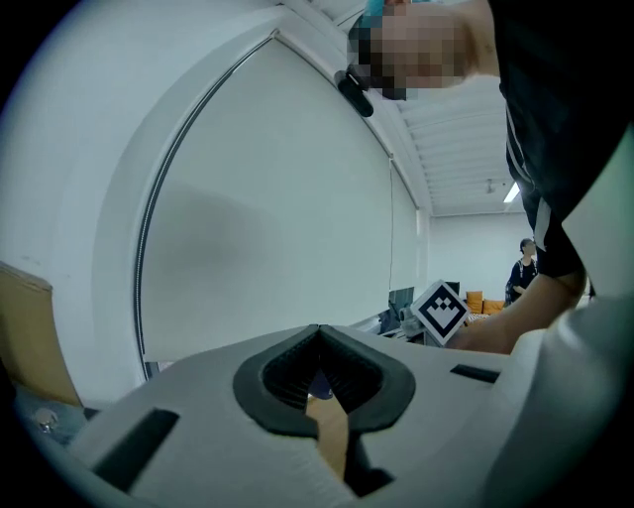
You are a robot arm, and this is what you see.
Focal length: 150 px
**What's the z-distance of the spot at pixel [273, 143] from the camera? (in m)**
0.548m

**Is the spot at pixel [231, 159] less than 0.9m away from where the picture was taken?**
yes

**How much distance separates the camera from the spot at pixel [379, 294]? (in m)**
1.250m

**So which is further, the spot at pixel [375, 262] or the spot at pixel [216, 141]?**
the spot at pixel [375, 262]

